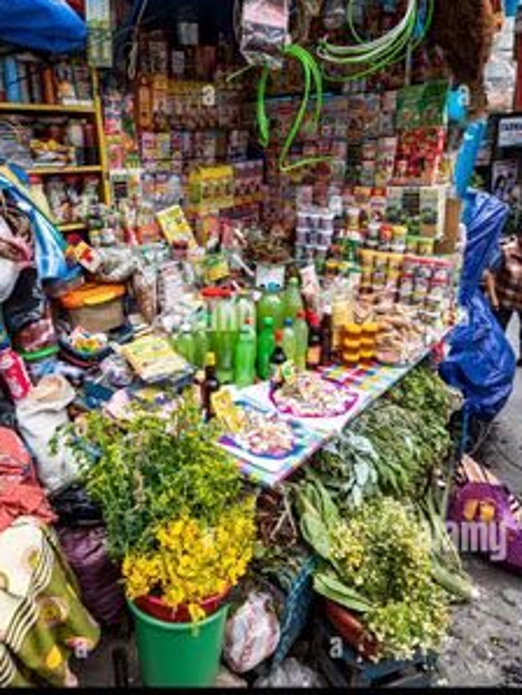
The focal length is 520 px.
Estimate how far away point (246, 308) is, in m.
3.020
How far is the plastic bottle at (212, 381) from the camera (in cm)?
287.8
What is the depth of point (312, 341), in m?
3.244
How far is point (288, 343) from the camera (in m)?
3.099
